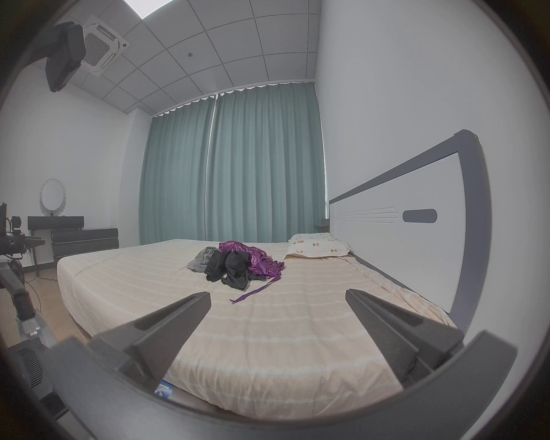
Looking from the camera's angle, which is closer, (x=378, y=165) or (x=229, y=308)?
(x=229, y=308)

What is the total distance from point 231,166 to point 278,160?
0.68 metres

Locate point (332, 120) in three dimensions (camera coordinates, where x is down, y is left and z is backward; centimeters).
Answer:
(-102.7, -59.5, -128.5)

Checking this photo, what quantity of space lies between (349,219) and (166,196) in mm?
2651

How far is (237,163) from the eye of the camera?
2.01 metres

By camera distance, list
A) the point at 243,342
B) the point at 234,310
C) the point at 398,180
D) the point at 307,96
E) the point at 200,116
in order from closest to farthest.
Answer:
the point at 243,342
the point at 234,310
the point at 398,180
the point at 307,96
the point at 200,116

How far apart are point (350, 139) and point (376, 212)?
0.61 m

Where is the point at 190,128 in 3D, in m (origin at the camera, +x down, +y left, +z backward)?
(-1.583, 1.455, -2.101)

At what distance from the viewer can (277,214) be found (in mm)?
1959

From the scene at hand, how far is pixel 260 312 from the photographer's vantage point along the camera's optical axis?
0.39 meters

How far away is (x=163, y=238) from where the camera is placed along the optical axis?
7.123 ft

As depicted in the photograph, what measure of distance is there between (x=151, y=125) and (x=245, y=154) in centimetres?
248.2

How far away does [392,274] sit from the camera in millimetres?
468

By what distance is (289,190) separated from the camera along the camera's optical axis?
6.362ft

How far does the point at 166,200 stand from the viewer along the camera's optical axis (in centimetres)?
215.4

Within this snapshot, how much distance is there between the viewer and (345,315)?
342mm

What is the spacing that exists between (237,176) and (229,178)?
12.4cm

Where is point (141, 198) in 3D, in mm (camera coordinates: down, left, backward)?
(-421, 2568, -2241)

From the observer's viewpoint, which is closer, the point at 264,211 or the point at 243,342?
the point at 243,342

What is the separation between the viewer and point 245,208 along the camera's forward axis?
2.00m

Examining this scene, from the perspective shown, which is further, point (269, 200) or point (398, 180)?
point (269, 200)

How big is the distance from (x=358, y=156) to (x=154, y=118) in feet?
12.67

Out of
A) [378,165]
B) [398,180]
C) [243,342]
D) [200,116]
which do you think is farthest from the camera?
[200,116]
